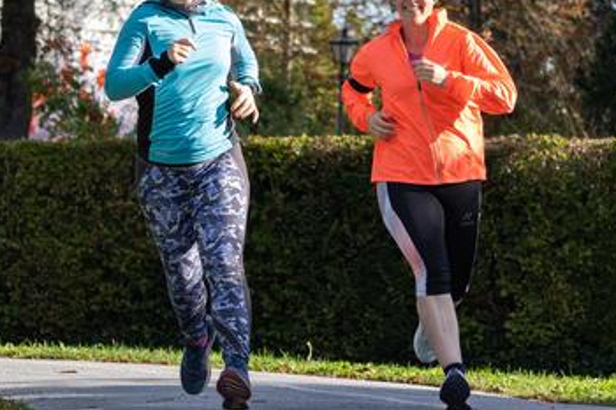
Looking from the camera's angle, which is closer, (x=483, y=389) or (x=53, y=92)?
(x=483, y=389)

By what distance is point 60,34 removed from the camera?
115 feet

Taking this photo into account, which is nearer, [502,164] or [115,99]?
[115,99]

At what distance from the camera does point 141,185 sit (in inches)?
374

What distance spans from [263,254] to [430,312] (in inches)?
296

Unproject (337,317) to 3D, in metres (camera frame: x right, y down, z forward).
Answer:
(0.23, 0.92, 16.77)

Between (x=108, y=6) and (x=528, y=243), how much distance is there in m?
22.9

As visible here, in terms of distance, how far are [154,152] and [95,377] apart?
3470 millimetres

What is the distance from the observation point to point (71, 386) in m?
11.7

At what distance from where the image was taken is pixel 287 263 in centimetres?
1701

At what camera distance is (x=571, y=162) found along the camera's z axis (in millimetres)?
15821

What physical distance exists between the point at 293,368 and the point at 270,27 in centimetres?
2504

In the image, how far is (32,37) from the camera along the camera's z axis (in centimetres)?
3166

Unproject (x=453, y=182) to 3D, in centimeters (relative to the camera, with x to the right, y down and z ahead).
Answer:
(69, -11, 983)

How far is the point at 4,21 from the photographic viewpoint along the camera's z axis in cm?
3176

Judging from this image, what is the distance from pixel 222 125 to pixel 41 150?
30.0ft

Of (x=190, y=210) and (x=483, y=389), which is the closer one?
(x=190, y=210)

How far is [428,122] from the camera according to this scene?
9810 mm

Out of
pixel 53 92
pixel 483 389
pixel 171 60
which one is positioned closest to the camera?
pixel 171 60

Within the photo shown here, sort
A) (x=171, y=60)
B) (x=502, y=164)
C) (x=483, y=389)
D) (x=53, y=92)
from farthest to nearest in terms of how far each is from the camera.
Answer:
(x=53, y=92) > (x=502, y=164) > (x=483, y=389) > (x=171, y=60)

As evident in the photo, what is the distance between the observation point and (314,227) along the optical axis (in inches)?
665

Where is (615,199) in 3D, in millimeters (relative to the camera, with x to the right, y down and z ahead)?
(2307, -42, 15556)

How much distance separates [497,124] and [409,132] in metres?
21.9
